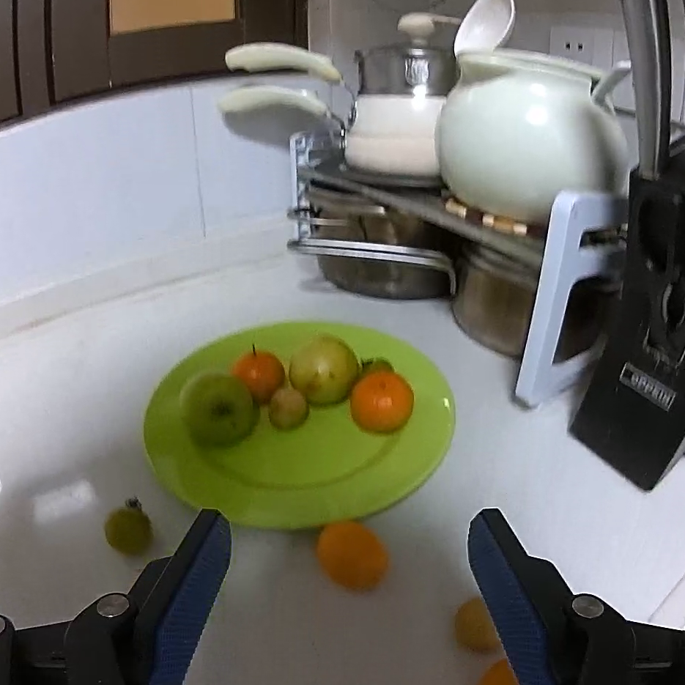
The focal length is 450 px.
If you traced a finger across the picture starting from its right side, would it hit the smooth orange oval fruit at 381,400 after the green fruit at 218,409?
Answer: no
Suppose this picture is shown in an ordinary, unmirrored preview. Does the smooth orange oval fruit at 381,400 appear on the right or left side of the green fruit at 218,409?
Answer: right
